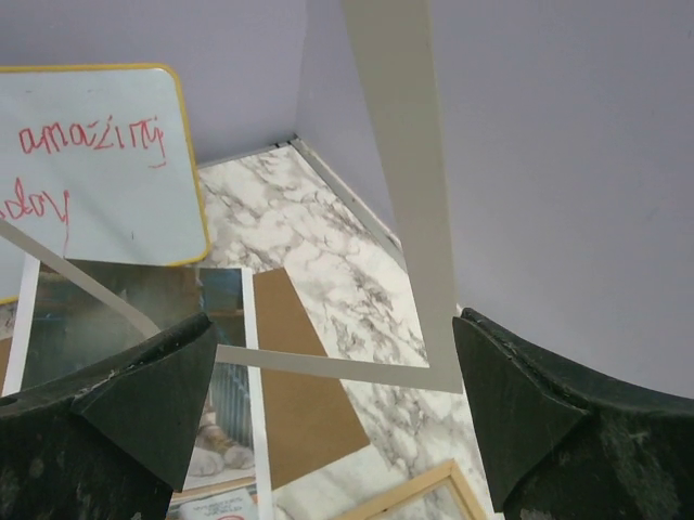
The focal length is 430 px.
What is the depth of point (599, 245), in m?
0.485
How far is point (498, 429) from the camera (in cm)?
10.6
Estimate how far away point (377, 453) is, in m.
0.540
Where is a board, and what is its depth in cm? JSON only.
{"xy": [100, 184], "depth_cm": 56.5}
